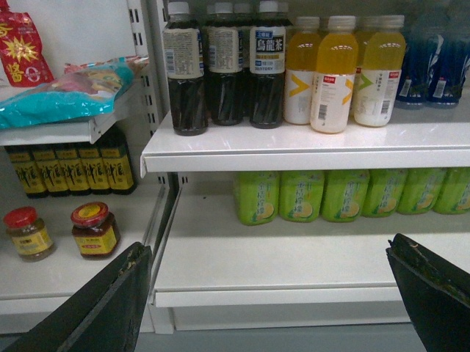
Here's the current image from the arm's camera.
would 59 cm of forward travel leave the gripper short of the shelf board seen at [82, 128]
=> No
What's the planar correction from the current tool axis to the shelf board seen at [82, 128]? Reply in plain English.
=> Go 24 cm left and 9 cm down.
